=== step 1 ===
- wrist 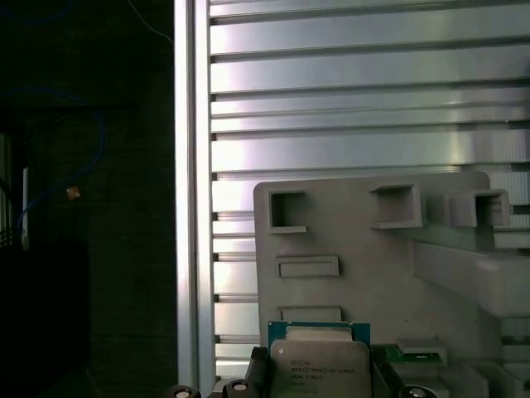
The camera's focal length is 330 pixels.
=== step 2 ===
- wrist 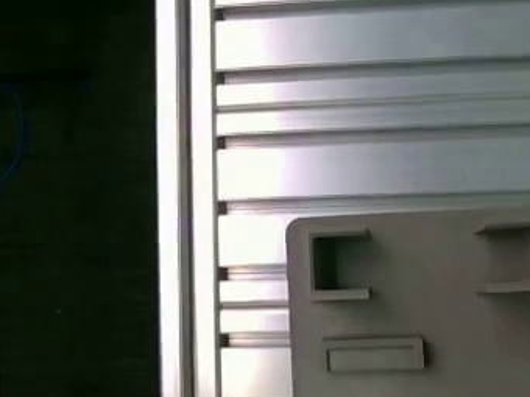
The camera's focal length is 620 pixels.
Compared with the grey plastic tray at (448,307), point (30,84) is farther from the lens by 108.7cm.
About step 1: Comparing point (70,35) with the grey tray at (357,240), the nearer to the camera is the grey tray at (357,240).
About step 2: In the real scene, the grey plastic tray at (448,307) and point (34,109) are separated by 126.6cm, point to point.
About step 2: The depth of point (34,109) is 142.5cm.
